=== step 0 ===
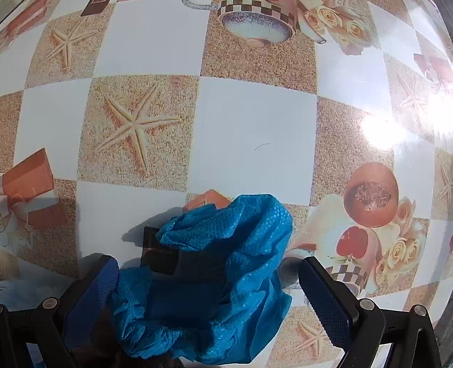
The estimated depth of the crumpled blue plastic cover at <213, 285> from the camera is 10.1 cm.
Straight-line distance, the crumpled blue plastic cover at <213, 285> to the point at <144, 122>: 9.0 cm.
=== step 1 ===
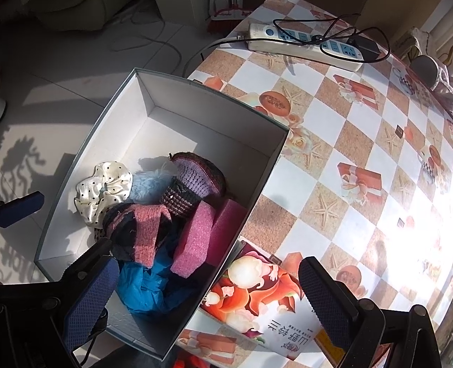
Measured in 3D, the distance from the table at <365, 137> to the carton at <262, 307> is 30.8 cm.
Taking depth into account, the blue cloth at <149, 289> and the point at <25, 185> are 127.2 cm apart.
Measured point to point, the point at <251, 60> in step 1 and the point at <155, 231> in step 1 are 31.4 cm apart.
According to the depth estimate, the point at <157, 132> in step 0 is 10.3 cm from the camera.
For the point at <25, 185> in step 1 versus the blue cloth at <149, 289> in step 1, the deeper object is the point at <25, 185> in step 1.
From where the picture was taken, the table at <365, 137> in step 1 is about 31.3 cm away.
